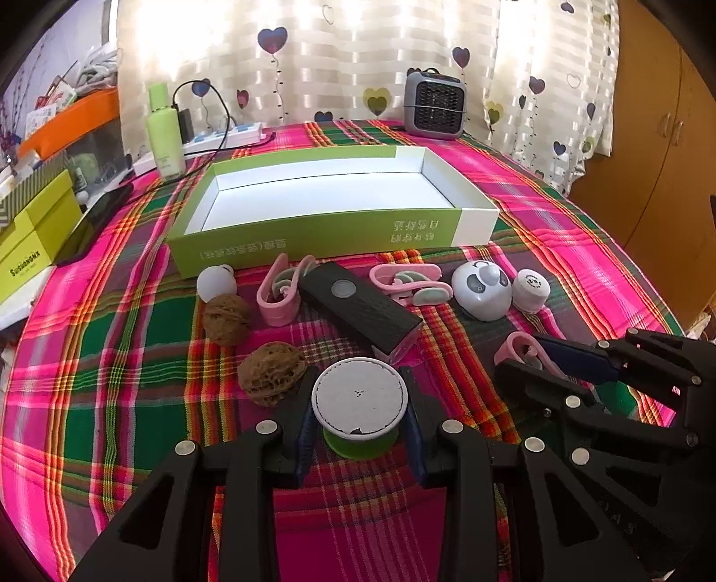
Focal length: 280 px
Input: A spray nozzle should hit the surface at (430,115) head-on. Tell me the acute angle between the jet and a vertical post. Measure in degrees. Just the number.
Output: 86
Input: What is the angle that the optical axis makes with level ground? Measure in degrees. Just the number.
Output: 46
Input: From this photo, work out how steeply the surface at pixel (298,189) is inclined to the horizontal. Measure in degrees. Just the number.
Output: 1
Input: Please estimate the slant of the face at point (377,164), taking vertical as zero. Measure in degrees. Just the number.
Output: 9
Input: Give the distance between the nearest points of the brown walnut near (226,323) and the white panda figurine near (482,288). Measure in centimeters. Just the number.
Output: 11.4
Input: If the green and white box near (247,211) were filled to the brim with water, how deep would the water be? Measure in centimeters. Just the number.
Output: 3.4
